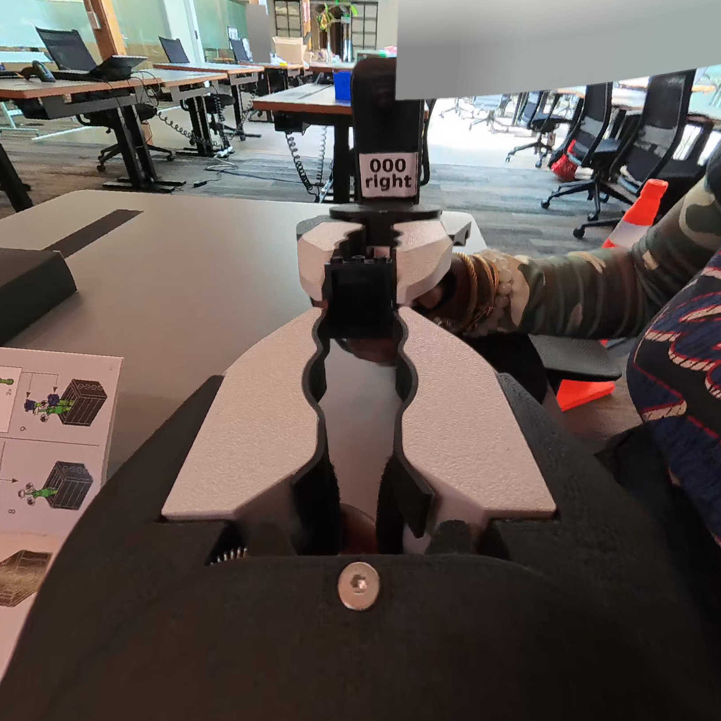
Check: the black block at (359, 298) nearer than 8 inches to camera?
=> yes
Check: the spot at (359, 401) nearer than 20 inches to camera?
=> yes
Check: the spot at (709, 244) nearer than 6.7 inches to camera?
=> no
